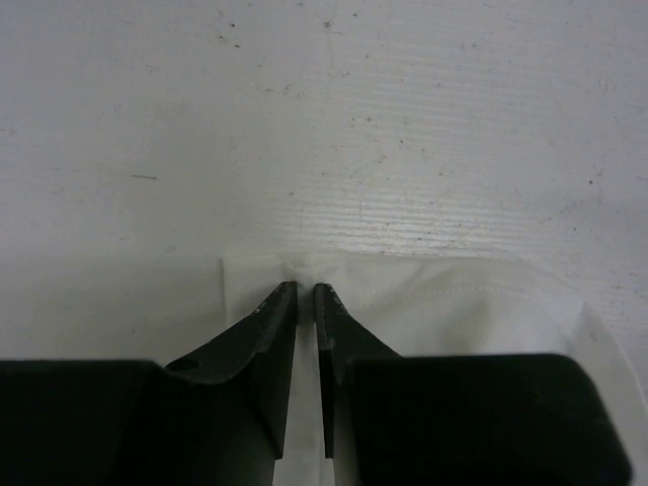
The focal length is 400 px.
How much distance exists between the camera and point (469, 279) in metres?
0.161

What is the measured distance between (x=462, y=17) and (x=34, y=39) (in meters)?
0.176

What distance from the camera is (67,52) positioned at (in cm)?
15.3

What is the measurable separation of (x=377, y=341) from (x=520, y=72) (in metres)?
0.152

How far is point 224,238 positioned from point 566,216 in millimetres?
148

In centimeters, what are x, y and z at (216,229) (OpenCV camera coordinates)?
(-4.0, -0.8, 15.6)

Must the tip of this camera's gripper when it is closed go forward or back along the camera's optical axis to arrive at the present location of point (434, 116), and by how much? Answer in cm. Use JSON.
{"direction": "forward", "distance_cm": 1.9}

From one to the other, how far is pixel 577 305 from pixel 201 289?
15.9 cm

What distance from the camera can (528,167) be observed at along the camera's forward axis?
0.563 feet

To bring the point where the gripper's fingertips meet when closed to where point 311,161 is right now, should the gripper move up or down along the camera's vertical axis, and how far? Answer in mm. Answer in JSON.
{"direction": "up", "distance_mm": 52}

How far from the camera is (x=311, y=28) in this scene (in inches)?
6.48

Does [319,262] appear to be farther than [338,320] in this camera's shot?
Yes

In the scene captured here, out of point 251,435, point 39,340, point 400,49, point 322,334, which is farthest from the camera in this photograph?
point 400,49

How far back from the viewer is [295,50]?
163 mm

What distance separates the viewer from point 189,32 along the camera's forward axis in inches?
6.26

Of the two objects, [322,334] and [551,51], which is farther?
[551,51]

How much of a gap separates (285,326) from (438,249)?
0.080 metres

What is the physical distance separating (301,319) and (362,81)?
0.102 metres

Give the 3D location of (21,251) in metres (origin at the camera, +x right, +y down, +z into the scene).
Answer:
(-0.111, 0.001, 0.147)

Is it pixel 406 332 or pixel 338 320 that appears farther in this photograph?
pixel 406 332

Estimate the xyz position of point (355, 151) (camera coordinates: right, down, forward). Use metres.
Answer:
(0.016, -0.040, 0.164)

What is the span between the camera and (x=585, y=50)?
17.8 cm

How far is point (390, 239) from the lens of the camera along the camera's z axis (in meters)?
0.163

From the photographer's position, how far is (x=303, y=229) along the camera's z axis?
0.159 m

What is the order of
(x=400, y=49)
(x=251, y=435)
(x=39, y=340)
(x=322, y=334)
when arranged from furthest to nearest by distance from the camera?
(x=400, y=49), (x=39, y=340), (x=322, y=334), (x=251, y=435)

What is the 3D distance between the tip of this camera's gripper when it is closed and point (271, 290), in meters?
0.014

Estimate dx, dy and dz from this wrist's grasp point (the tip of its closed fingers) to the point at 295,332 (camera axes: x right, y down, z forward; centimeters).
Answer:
(-0.3, 1.6, 0.2)
